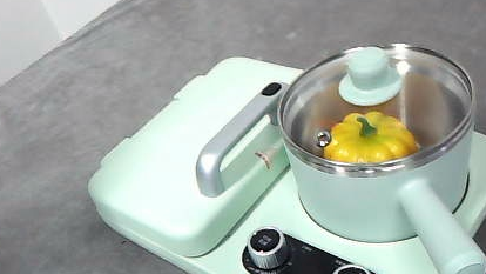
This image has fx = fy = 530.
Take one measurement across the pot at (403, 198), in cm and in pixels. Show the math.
Real size ≈ 17.1 cm
Edge pixels: (336, 233), (405, 45)
Size in pixels = √((405 − 336)² + (233 − 45)²) = 200 px
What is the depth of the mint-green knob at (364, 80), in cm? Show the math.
Real size ≈ 4.4 cm
Edge pixels: (341, 95), (389, 65)
Size in pixels = √((389 − 341)² + (95 − 65)²) = 57 px
Distance = focal length × real size ÷ size in pixels = 530 × 4.4 ÷ 57 = 40.9 cm
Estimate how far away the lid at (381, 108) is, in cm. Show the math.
Real size ≈ 15.4 cm
Edge pixels: (279, 118), (473, 100)
Size in pixels = √((473 − 279)² + (118 − 100)²) = 195 px
Distance = focal length × real size ÷ size in pixels = 530 × 15.4 ÷ 195 = 41.9 cm
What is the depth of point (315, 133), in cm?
47.7
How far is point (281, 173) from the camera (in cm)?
53.3
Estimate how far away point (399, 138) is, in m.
0.457
